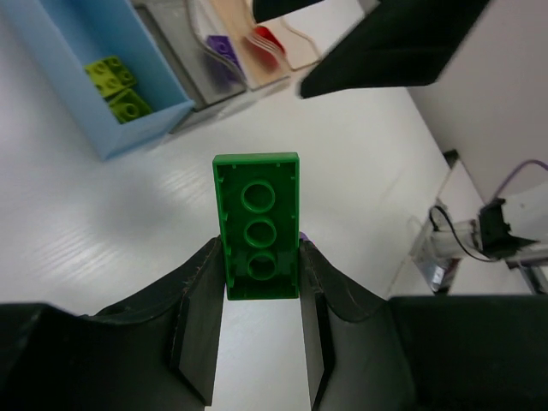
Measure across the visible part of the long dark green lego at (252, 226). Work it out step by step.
Real size ≈ 3.1 cm
Edge pixels: (220, 227), (298, 225)
Size in pixels = √((298 - 220)² + (227 - 225)²) = 78 px
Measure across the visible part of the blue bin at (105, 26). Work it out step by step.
Real size ≈ 9.5 cm
Edge pixels: (54, 86), (143, 26)
Size in pixels = √((143 - 54)² + (86 - 26)²) = 107 px
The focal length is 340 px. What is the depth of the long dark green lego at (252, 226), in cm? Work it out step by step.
Depth = focal length · real size / size in pixels = 340 · 3.1 / 78 = 13.5 cm
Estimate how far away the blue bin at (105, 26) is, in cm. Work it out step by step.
Depth = focal length · real size / size in pixels = 340 · 9.5 / 107 = 30.2 cm
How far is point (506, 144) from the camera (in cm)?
76.9
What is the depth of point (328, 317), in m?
0.069
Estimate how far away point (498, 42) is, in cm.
68.1
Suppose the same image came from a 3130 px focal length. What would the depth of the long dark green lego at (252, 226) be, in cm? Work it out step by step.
Depth = focal length · real size / size in pixels = 3130 · 3.1 / 78 = 124.4 cm
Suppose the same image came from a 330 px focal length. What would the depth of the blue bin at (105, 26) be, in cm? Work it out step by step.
Depth = focal length · real size / size in pixels = 330 · 9.5 / 107 = 29.3 cm
